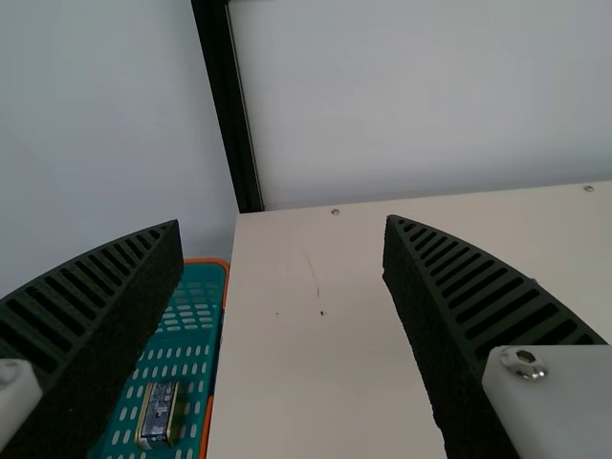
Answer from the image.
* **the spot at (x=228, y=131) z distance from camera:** 22 in
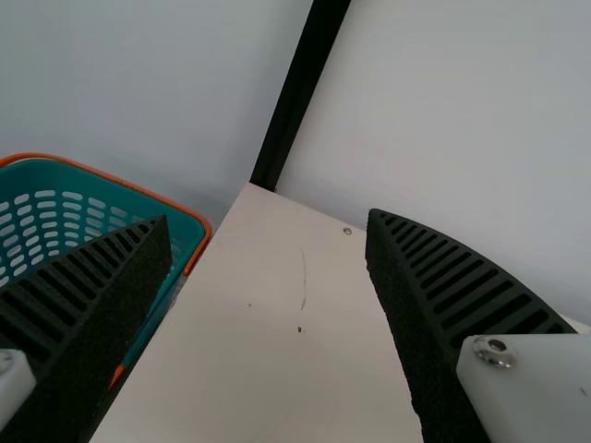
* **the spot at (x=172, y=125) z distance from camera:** 22 in
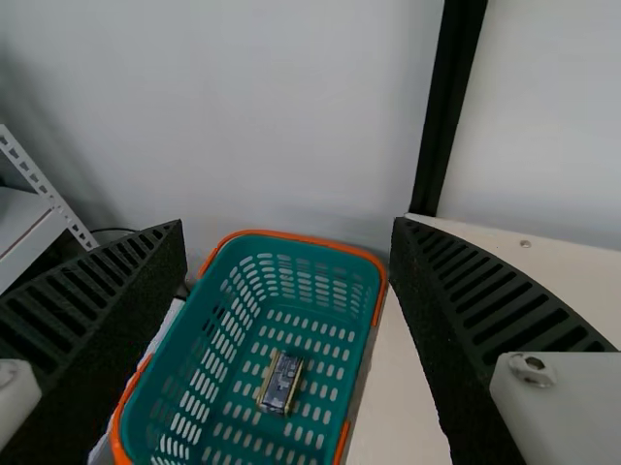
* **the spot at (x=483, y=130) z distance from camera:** 20 in
